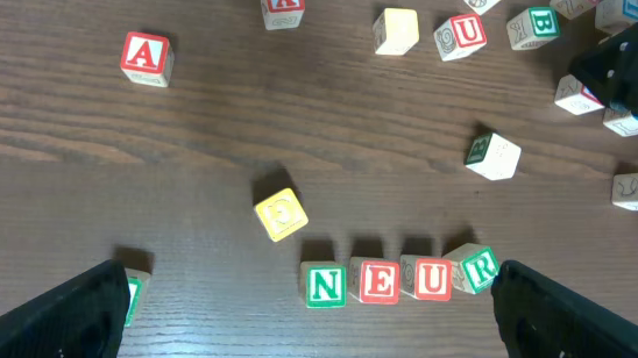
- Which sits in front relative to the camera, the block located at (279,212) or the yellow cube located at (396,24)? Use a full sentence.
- Comparing the block located at (279,212) and the yellow cube located at (396,24), the smaller distance from the camera belongs to the block.
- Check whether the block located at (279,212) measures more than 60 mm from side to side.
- No
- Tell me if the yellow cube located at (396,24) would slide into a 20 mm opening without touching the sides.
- No
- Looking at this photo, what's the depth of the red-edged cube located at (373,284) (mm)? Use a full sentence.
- Judging by eye, the red-edged cube located at (373,284) is 283 mm from the camera.
